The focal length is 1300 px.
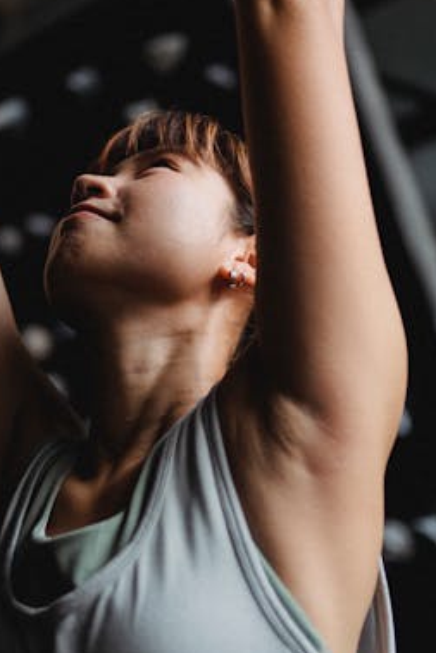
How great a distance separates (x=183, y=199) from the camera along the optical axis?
1053 millimetres

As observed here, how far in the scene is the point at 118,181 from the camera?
108 centimetres

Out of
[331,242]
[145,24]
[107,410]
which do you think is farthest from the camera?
[145,24]

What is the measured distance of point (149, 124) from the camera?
3.86 ft

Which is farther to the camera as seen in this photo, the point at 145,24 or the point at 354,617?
the point at 145,24

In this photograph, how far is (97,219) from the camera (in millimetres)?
1035

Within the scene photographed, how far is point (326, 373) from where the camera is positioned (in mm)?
875

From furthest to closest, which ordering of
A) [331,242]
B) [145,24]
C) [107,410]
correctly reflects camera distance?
[145,24], [107,410], [331,242]

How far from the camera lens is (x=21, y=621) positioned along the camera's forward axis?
3.07ft

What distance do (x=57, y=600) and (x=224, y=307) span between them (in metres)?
0.30

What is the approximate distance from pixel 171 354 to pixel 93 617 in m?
0.25

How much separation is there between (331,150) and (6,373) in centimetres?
43

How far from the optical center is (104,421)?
1.06m

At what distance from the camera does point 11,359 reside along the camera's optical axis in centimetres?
117

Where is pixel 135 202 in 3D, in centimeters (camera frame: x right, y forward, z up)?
(-7, 104, 10)

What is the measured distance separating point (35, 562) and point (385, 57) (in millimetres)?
3993

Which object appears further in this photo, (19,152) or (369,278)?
(19,152)

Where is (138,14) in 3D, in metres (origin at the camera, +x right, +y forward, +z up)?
(-0.14, 2.28, 0.56)

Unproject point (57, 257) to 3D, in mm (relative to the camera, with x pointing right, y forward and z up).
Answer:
(-128, 1032, 55)

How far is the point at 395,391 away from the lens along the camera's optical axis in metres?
0.91

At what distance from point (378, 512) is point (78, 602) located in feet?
0.71

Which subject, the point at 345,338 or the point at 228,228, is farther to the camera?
the point at 228,228

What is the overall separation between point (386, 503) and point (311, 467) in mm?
1309
